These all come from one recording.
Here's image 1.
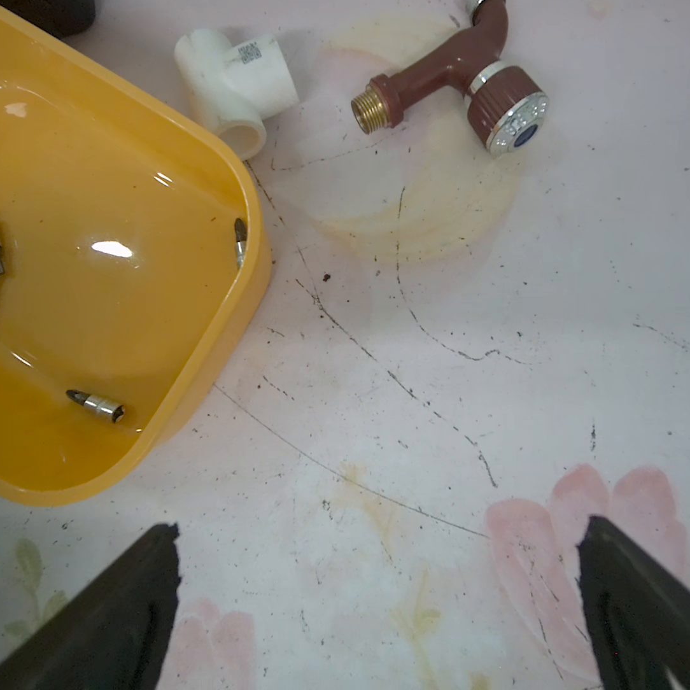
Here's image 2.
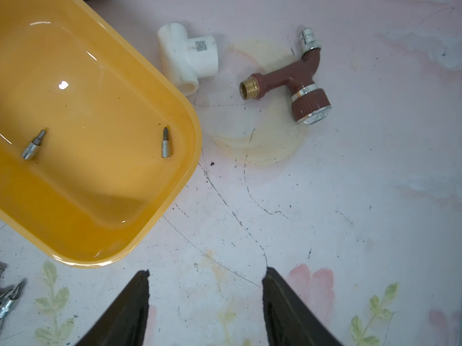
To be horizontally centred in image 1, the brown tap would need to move left.
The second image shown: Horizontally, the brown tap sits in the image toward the right.
